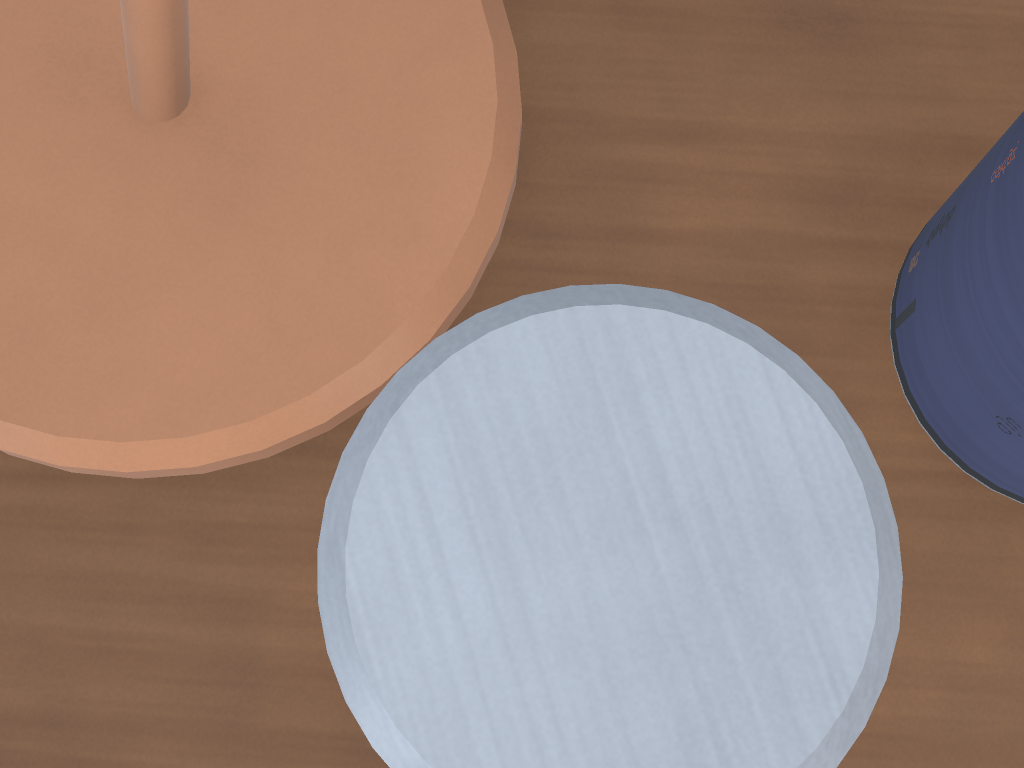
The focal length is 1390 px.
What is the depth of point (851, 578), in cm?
17.1
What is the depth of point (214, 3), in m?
0.29
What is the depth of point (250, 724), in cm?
27.4
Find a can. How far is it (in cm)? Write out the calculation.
Position in the image: (609, 546)
Opposite edges: (321, 526), (897, 526)
Size in the image = 897 - 321 = 576 px
Real size: about 7.3 cm
Distance = focal length * real size / size in the image = 1390 * 7.3 / 576 = 17.6 cm
